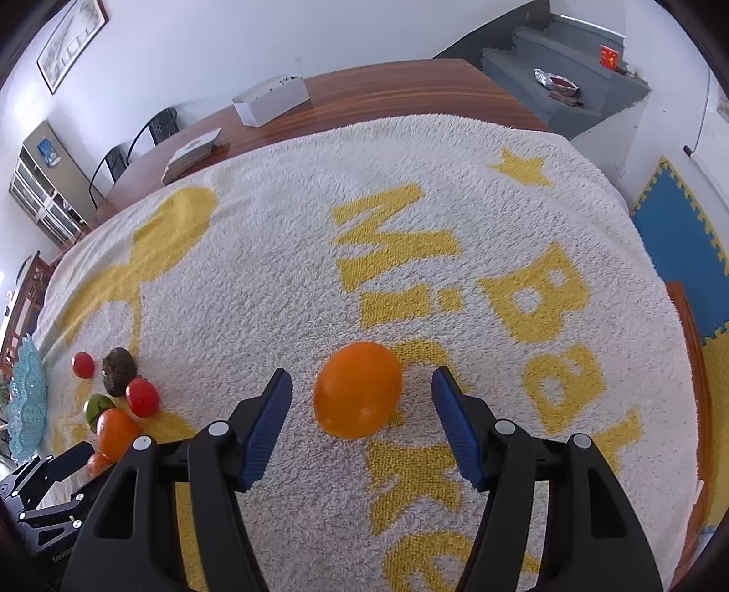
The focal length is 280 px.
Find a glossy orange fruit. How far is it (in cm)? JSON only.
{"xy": [358, 387], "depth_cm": 10.4}
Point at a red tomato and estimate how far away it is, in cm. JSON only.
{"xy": [142, 397], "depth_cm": 13.4}
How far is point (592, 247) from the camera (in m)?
0.136
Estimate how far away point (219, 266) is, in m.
0.196
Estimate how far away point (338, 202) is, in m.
0.201
